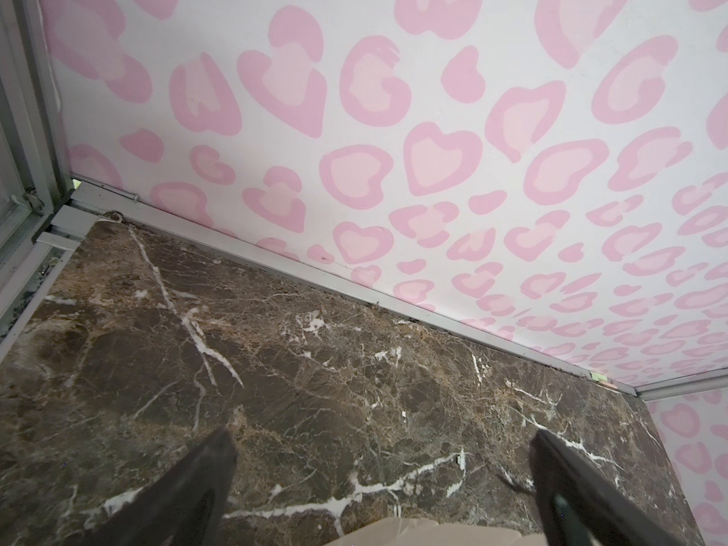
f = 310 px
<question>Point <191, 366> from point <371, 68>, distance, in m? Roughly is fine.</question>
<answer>roughly 0.26 meters</answer>
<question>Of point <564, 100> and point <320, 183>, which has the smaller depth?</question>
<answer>point <564, 100></answer>
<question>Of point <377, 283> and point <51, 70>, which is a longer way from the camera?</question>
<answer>point <377, 283></answer>
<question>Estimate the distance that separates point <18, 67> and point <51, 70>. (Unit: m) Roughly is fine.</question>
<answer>roughly 0.02 meters</answer>
